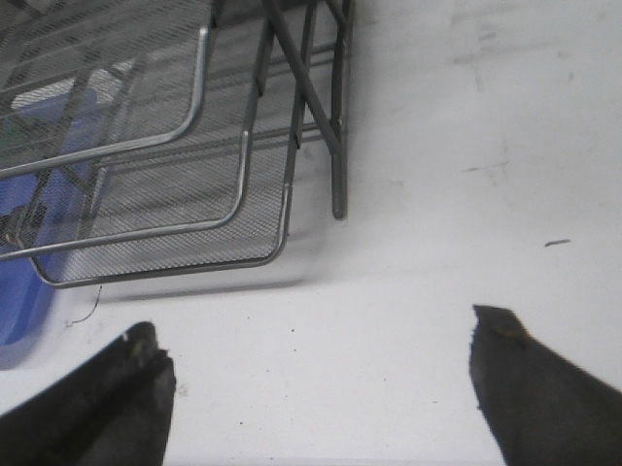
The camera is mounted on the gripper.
the camera and pixel column 111, row 172 more than 20 centimeters apart? (yes/no)
=> Yes.
Using depth, how far is pixel column 109, row 174 from pixel column 560, row 162?
=> Approximately 42.7 centimeters.
Say how much deeper pixel column 305, row 206 sits than pixel column 560, row 162.
=> Approximately 6.8 centimeters.
What's the camera depth reading for pixel column 416, row 211?
=> Approximately 36.3 centimeters.
From the camera, how far is pixel column 109, row 174?
=> Approximately 51.5 centimeters.
Pixel column 162, row 372 — depth?
=> Approximately 11.1 centimeters.
